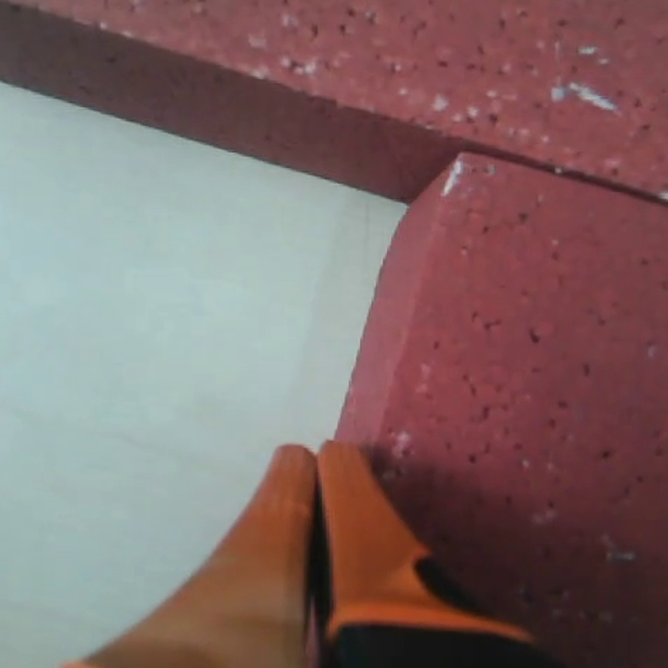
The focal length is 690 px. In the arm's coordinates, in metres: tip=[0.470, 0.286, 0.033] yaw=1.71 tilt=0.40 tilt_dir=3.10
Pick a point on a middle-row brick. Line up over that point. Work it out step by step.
Middle-row brick: pixel (582, 424)
Going straight down, the gripper lands at: (302, 447)
Error right in the image ≈ 0.046 m
Error up in the image ≈ 0.013 m
Image right, in the arm's axes = (cos(yaw), sin(yaw)) = (cos(1.71), sin(1.71)) = (-0.139, 0.990)
Image up, in the arm's axes = (-sin(yaw), cos(yaw)) = (-0.990, -0.139)
Move = error right × image right + error up × image up = 0.046 × (-0.139, 0.990) + 0.013 × (-0.990, -0.139) = (-0.019, 0.044) m
Target = tip + move = (0.470, 0.286) + (-0.019, 0.044) = (0.451, 0.330) m
Distance to move = √((-0.019)² + 0.044²) = 0.048 m
Lined up already (within 0.02 m)? 0.048 ≥ 0.02, so no
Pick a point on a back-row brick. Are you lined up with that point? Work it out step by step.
Back-row brick: pixel (441, 69)
Going straight down, the gripper lands at: (302, 447)
Error right in the image ≈ 0.021 m
Error up in the image ≈ 0.076 m
Image right, in the arm's axes = (cos(yaw), sin(yaw)) = (cos(1.71), sin(1.71)) = (-0.139, 0.990)
Image up, in the arm's axes = (-sin(yaw), cos(yaw)) = (-0.990, -0.139)
Move = error right × image right + error up × image up = 0.021 × (-0.139, 0.990) + 0.076 × (-0.990, -0.139) = (-0.078, 0.010) m
Target = tip + move = (0.470, 0.286) + (-0.078, 0.010) = (0.392, 0.296) m
Distance to move = √((-0.078)² + 0.010²) = 0.079 m
Lined up (within 0.02 m)? 0.079 ≥ 0.02, so no
